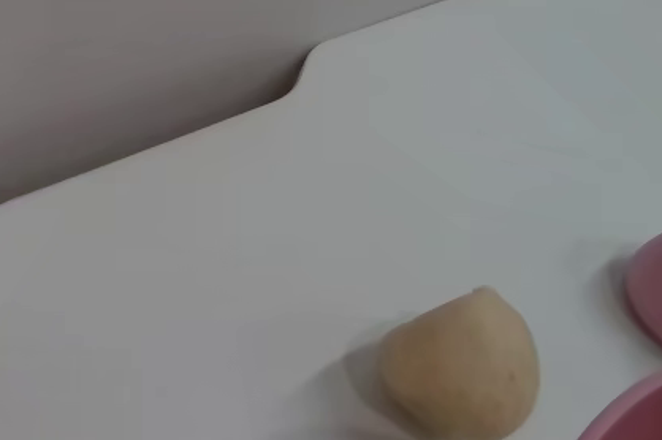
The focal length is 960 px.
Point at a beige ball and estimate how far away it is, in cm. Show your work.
Position in the image: (460, 366)
Endpoints: (401, 407), (532, 341)
Apparent size = sqrt((532 - 401)**2 + (407 - 341)**2) = 147 px
Physical size ~ 5.3 cm
Distance from the camera = focal length * physical size / apparent size = 960 * 5.3 / 147 = 34.6 cm
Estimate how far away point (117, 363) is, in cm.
34.3
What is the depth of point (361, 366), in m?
0.378
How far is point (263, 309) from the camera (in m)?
0.380
